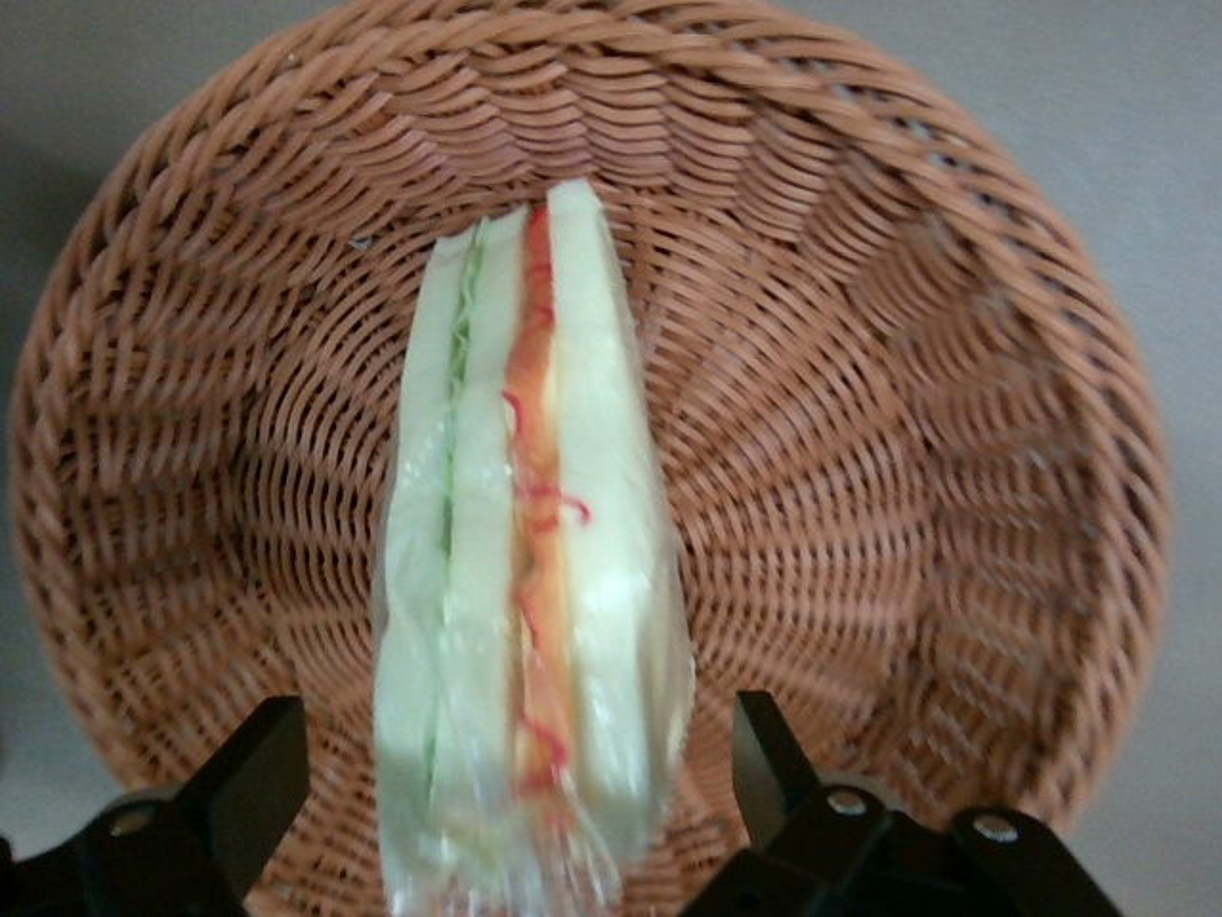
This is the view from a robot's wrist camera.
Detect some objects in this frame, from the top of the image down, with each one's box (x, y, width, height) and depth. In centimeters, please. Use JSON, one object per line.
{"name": "brown wicker basket", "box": [11, 0, 1156, 917], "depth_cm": 21.0}
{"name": "wrapped sandwich", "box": [372, 181, 321, 734], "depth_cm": 12.6}

